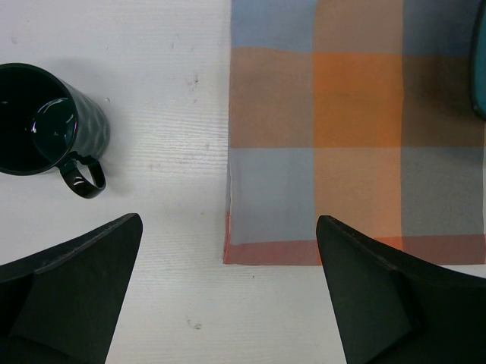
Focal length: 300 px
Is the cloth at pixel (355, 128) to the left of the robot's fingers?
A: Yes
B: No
B
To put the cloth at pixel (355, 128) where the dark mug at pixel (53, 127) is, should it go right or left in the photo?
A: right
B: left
B
